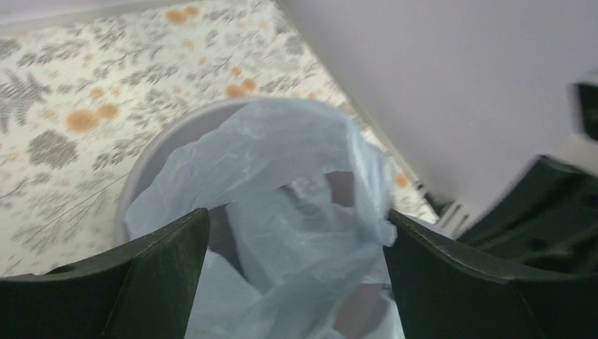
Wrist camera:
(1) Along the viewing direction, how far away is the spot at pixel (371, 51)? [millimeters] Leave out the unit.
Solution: 707
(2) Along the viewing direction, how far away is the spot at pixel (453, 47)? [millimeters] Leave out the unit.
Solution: 581
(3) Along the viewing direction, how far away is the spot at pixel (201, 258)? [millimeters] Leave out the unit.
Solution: 135
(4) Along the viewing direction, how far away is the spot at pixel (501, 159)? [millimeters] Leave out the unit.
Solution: 621
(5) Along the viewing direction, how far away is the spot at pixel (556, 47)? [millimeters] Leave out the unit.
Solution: 478
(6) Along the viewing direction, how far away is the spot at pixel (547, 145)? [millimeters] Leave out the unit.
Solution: 552
